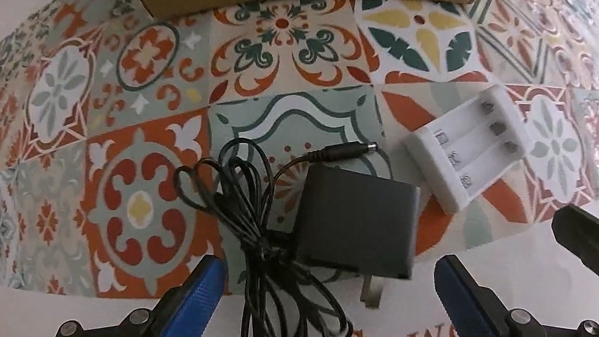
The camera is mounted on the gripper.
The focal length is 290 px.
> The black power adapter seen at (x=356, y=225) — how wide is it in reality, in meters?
About 0.052 m.
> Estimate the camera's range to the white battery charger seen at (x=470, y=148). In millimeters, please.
About 143 mm from the camera.
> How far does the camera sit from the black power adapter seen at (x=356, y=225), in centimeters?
I'd say 11.4 cm.
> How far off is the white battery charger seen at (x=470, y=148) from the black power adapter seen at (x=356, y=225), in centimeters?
Estimated: 8.0 cm.
